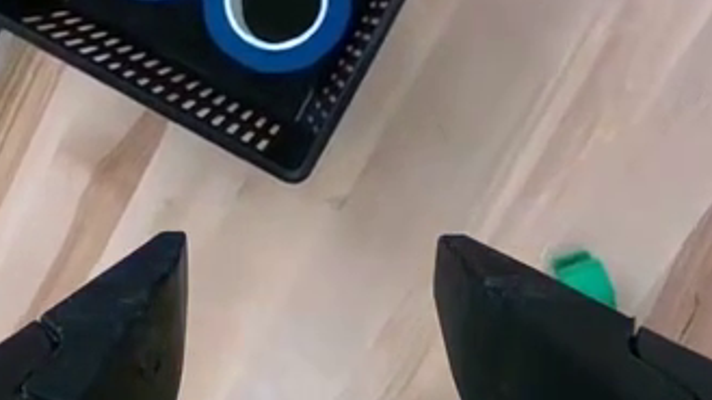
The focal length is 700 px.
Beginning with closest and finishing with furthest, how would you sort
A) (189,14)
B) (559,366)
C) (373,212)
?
(559,366)
(189,14)
(373,212)

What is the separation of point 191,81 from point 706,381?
0.26 m

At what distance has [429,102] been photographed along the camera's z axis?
31.8 centimetres

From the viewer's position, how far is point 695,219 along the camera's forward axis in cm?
32.6

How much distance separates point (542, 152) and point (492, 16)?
0.208 ft

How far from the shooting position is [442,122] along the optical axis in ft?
1.05

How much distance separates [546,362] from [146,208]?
0.28 metres

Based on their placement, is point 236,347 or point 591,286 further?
point 236,347

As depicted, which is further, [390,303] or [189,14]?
[390,303]

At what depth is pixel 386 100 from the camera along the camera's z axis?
1.045 feet

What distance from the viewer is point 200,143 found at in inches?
12.72

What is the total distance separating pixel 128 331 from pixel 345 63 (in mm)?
226

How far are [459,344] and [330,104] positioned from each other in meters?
0.19

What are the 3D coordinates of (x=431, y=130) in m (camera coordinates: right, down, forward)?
(0.032, -0.031, 0.321)

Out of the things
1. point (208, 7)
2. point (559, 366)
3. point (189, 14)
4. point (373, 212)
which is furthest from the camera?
point (373, 212)

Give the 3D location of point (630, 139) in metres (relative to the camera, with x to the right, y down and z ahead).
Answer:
(0.116, -0.027, 0.320)

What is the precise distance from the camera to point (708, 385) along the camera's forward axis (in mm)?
69

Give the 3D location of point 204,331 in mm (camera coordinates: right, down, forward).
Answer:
(-75, 64, 340)

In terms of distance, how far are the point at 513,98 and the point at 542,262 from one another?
0.07 m

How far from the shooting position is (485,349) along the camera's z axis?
0.09 meters

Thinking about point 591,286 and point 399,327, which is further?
point 399,327

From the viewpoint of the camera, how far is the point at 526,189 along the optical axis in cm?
32.5

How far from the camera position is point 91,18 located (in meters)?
0.31
